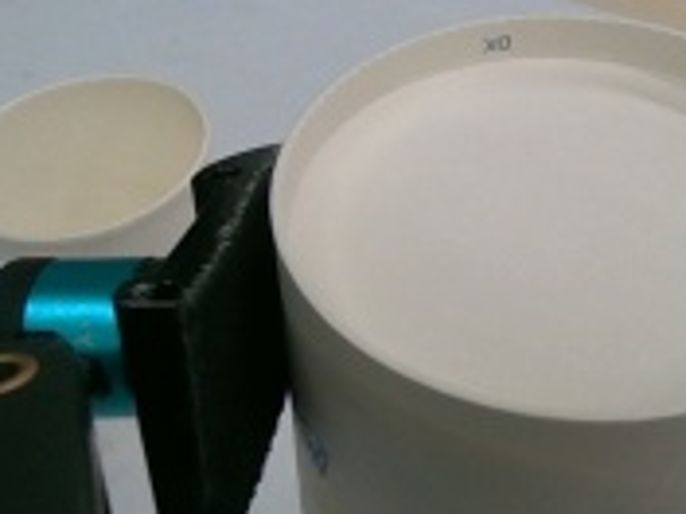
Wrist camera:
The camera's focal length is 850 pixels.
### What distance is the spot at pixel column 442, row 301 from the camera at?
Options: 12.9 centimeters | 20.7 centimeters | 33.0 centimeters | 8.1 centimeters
8.1 centimeters

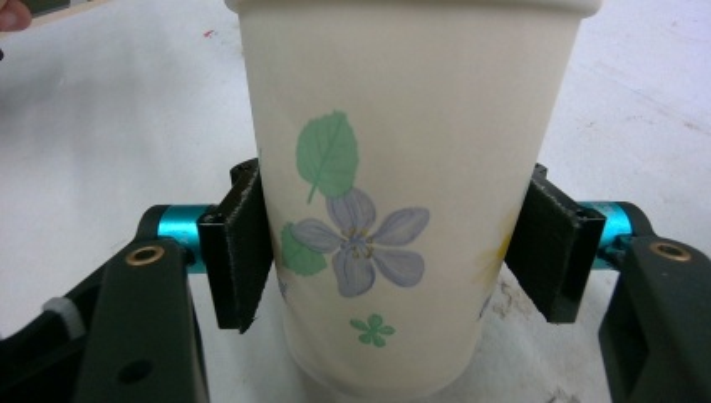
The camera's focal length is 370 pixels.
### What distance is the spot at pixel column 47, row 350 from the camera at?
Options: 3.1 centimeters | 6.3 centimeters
6.3 centimeters

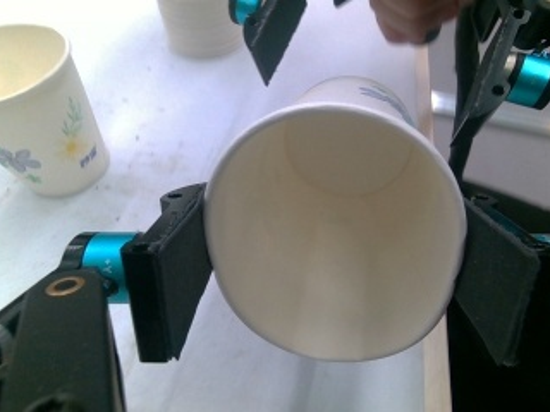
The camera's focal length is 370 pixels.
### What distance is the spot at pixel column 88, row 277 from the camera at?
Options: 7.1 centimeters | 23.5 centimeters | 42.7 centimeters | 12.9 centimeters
7.1 centimeters

